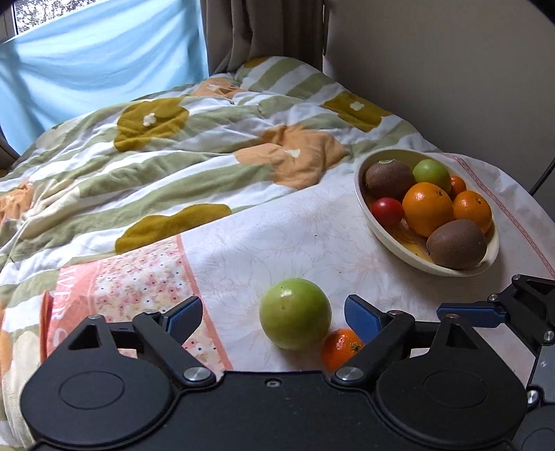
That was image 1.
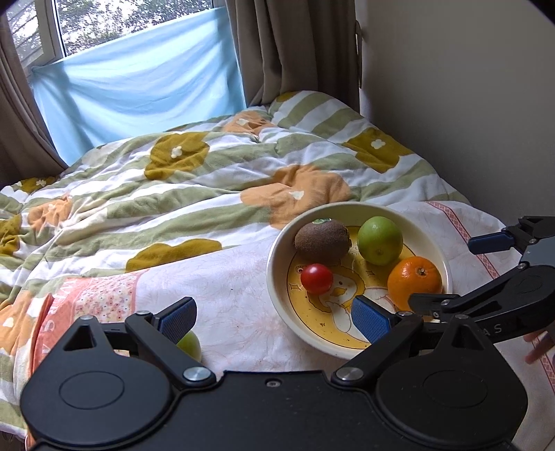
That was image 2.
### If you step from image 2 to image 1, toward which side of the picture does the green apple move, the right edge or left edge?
left edge

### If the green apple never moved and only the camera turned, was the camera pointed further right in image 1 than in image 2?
yes

